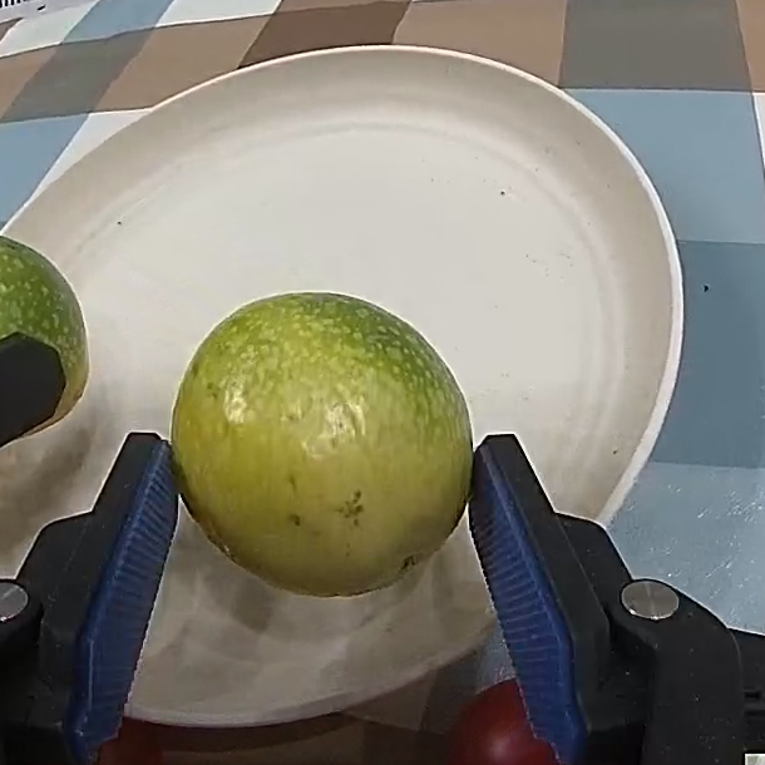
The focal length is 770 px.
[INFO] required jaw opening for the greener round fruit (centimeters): 4.8
